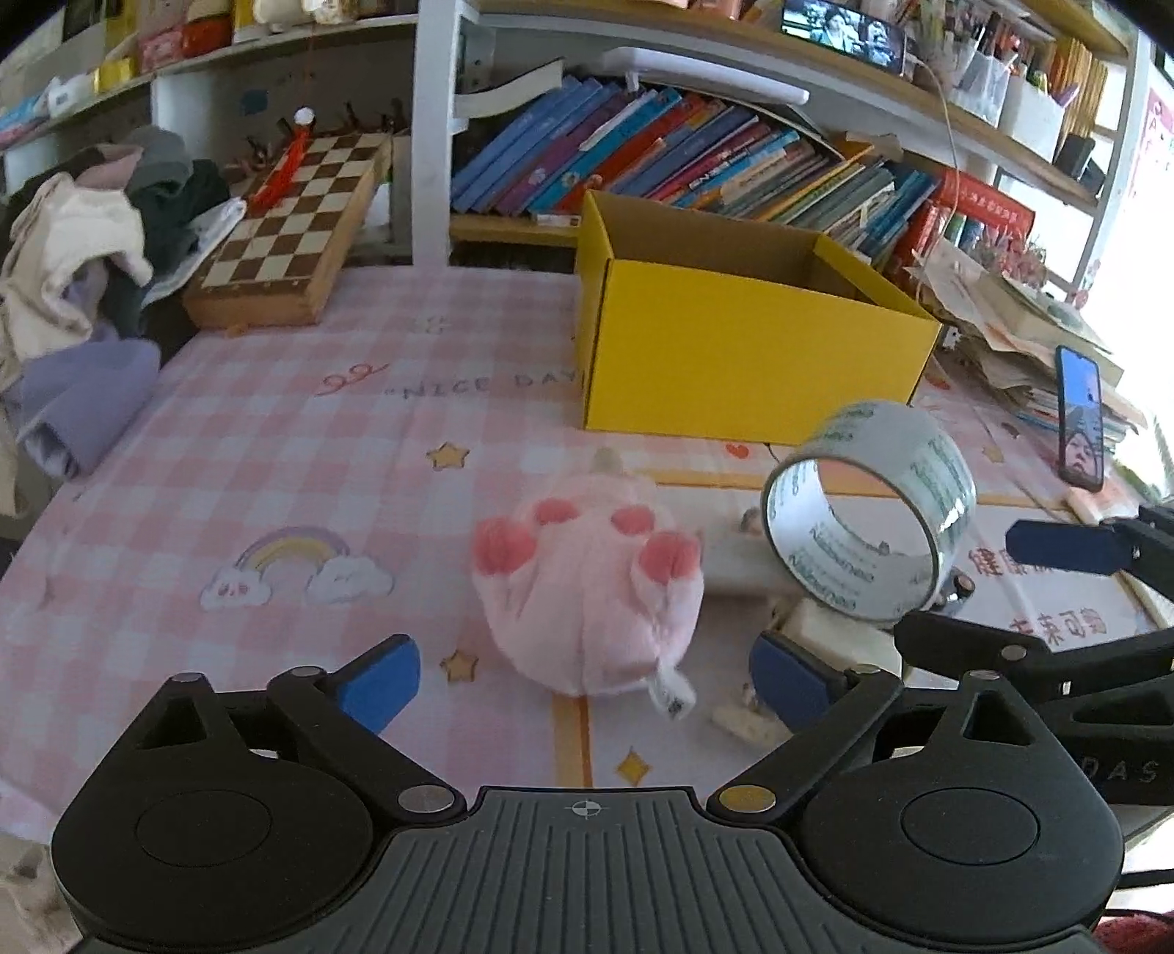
How wide is the pink plush toy where the fingers would close on it?

8.0 centimetres

What depth would a depth sensor at the camera report for the pink plush toy?

18.3 centimetres

